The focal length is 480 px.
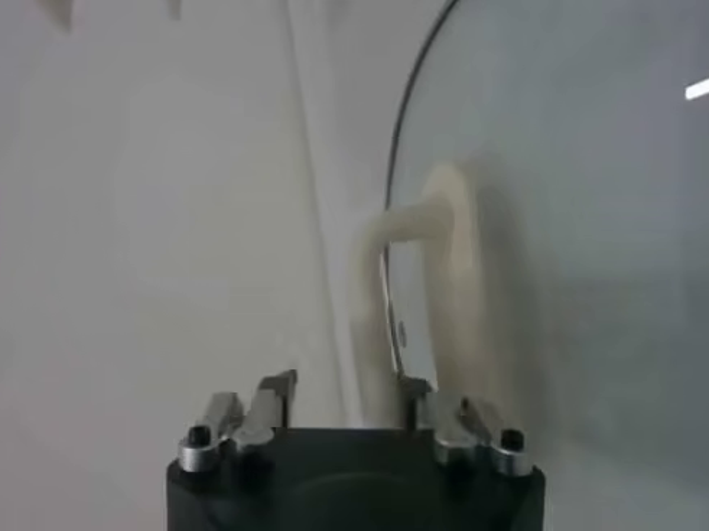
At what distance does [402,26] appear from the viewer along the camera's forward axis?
27.1 cm

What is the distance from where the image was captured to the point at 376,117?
336 mm

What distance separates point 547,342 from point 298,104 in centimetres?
43.4

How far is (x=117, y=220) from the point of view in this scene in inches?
19.51

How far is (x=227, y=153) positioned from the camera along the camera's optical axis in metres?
0.528

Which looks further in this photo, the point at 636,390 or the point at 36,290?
the point at 36,290

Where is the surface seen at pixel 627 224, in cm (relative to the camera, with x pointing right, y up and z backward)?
(8.6, 1.3, -15.6)

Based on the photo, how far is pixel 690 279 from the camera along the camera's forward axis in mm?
139

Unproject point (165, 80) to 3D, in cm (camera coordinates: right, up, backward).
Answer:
(-21.0, 20.5, -51.6)

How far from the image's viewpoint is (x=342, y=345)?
518 millimetres

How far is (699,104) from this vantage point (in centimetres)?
13.1

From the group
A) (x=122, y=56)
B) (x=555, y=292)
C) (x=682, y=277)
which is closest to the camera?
(x=682, y=277)

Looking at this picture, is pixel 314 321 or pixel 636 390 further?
pixel 314 321

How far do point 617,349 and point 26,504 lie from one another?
56.0 cm

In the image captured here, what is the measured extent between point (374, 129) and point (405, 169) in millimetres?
55

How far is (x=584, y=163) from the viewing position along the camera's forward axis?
169 mm

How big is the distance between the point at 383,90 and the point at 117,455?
44.9 centimetres

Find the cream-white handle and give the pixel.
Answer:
(428,283)
